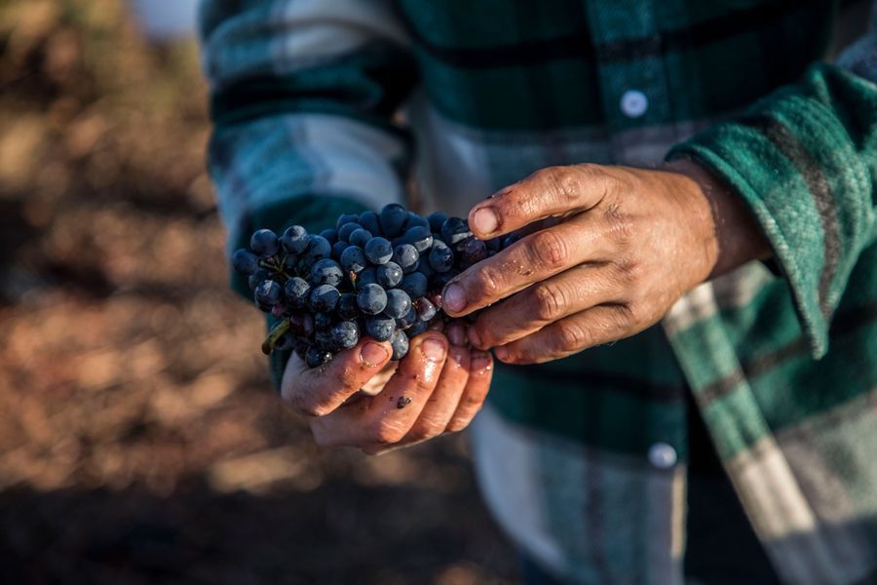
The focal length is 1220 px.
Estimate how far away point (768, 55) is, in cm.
73.7
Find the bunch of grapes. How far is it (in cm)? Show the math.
Position in the image: (357, 278)
Opposite edges: (255, 301), (509, 243)
Size in the image = sqrt((509 - 255)^2 + (301 - 243)^2) = 261 px
Actual size ≈ 13.5 cm
Distance = focal length * actual size / size in the image = 1220 * 13.5 / 261 = 63.1 cm
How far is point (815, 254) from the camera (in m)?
0.644
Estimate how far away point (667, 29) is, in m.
0.723
